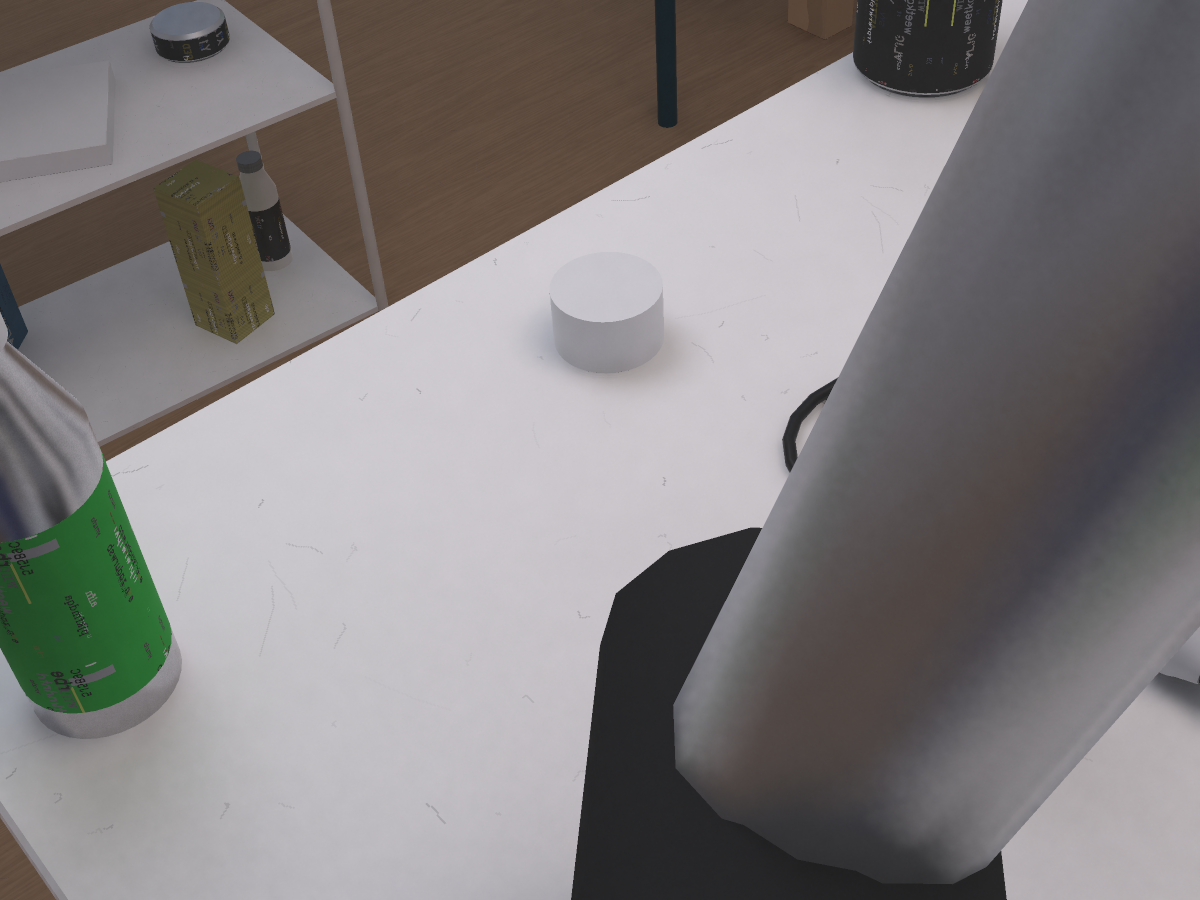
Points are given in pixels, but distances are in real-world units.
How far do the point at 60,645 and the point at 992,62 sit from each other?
55.8 cm

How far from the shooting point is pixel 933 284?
21.9 centimetres

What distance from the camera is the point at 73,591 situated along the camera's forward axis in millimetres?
466

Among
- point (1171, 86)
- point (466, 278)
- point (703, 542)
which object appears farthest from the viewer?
point (466, 278)

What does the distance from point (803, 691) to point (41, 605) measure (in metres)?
0.289

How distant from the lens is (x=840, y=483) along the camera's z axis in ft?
0.809

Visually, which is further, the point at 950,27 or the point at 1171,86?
the point at 950,27

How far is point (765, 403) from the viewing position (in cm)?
61.8

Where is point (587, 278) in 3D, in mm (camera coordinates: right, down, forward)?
(-5, -74, 638)

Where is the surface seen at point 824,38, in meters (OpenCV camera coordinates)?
(0.340, -0.623, 2.255)

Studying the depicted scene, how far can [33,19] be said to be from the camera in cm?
243.7

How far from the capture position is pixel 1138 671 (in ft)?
0.801

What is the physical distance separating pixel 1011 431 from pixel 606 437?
0.399m

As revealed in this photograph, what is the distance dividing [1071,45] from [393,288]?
67.80 inches

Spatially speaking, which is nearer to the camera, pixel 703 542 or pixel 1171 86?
pixel 1171 86

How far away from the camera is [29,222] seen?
4.882ft

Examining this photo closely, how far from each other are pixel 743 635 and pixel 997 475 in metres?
0.078

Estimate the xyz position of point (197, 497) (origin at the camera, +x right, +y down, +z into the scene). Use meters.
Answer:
(-0.161, 0.019, 0.595)

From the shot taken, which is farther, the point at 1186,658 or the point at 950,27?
the point at 950,27

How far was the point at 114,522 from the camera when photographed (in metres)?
0.472

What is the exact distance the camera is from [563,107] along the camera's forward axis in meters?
2.161

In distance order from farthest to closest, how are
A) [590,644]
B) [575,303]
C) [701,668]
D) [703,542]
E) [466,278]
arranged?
[466,278] > [575,303] > [590,644] > [703,542] > [701,668]

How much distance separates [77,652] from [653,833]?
0.254 metres
